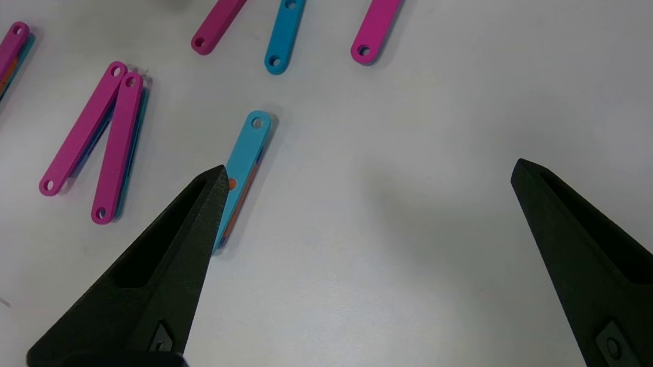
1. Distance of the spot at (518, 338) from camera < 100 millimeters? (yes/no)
No
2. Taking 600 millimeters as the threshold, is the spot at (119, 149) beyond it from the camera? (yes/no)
No
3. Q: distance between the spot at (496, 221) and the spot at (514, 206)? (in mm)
16
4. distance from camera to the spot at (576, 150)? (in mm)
236
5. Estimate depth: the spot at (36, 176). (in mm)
341
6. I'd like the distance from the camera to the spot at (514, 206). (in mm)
238
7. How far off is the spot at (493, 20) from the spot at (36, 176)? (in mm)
405
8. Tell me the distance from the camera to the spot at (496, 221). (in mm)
239
